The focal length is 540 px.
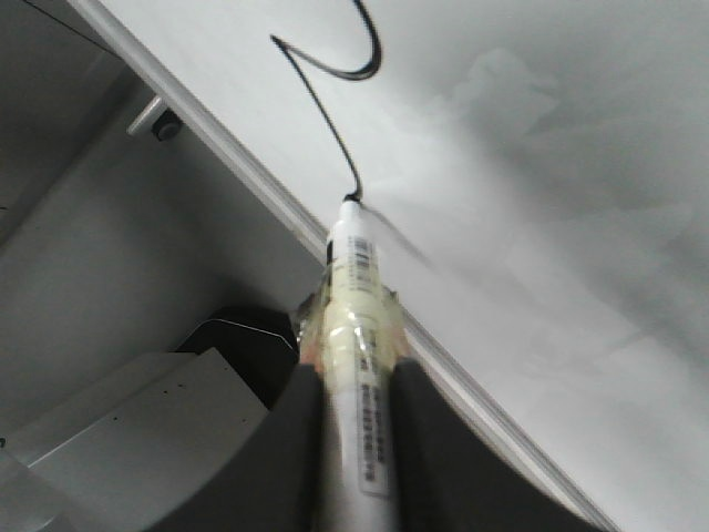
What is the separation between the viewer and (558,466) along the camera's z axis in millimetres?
184

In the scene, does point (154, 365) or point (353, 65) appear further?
point (154, 365)

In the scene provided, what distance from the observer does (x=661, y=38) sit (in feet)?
0.25

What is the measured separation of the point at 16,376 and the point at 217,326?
0.60m

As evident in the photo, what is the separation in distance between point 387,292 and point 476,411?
82 mm

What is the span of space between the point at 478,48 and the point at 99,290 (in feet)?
4.08

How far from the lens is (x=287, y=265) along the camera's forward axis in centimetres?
108.4

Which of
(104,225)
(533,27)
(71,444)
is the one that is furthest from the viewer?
(104,225)

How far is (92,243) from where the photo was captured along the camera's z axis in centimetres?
119.8

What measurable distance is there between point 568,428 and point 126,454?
2.126ft

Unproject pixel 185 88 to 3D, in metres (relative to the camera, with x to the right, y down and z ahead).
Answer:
(-0.071, -0.068, 0.223)

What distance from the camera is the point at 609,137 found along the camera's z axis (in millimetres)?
92

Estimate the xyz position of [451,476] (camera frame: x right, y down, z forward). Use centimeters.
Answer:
(1.2, 3.0, 7.3)

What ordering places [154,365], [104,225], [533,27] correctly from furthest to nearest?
[104,225] > [154,365] > [533,27]

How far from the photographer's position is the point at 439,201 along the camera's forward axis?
0.14 metres

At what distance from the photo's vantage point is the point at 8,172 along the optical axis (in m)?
1.11

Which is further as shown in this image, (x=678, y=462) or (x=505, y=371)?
(x=505, y=371)

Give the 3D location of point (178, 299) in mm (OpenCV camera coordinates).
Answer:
(-377, 95, 1139)

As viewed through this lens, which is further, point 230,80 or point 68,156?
point 68,156

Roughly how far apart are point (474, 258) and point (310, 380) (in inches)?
2.37

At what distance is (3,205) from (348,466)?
1.32m

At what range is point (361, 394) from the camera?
106 millimetres

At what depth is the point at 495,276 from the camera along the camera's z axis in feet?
0.46
